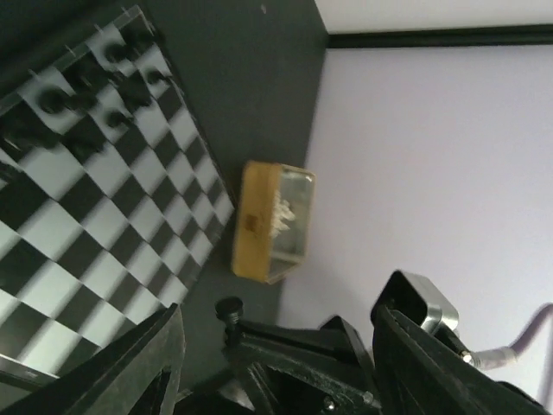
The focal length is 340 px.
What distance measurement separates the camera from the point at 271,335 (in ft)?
0.612

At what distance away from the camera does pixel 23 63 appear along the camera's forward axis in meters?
0.207

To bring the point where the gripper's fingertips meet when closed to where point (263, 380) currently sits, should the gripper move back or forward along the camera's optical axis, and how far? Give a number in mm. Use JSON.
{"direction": "forward", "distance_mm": 94}

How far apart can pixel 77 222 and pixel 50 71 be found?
10.7 cm

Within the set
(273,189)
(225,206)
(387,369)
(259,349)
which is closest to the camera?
(387,369)

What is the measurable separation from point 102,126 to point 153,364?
0.239m

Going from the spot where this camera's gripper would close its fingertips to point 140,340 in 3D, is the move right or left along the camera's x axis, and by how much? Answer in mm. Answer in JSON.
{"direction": "left", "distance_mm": 29}

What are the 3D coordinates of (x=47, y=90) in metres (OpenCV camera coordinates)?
(-0.151, -0.079, 0.220)

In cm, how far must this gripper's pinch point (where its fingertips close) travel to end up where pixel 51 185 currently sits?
21.5

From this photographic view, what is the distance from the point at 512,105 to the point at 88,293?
803mm

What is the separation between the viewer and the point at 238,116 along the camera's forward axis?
47.5cm

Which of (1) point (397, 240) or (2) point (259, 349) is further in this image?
(1) point (397, 240)

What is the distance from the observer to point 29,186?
220mm

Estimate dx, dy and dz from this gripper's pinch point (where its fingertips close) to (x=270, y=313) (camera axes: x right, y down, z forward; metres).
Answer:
(-0.017, 0.180, 0.604)

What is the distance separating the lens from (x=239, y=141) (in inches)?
19.11

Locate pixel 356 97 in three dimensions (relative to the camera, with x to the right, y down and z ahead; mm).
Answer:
(187, -268, 805)

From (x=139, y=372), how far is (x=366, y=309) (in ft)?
2.383

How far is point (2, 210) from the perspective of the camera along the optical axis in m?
0.208

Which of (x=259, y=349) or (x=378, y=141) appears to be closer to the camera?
(x=259, y=349)

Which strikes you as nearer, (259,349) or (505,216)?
(259,349)

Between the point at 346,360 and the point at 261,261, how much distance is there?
310 mm

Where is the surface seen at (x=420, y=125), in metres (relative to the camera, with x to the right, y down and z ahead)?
(0.314, -0.185, 0.743)

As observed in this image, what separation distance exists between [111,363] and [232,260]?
46.5 cm

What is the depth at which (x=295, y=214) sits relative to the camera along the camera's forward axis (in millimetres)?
672

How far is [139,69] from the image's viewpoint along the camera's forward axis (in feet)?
0.937

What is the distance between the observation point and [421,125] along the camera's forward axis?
0.742m

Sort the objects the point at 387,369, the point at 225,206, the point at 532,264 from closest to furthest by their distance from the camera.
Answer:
the point at 387,369, the point at 225,206, the point at 532,264
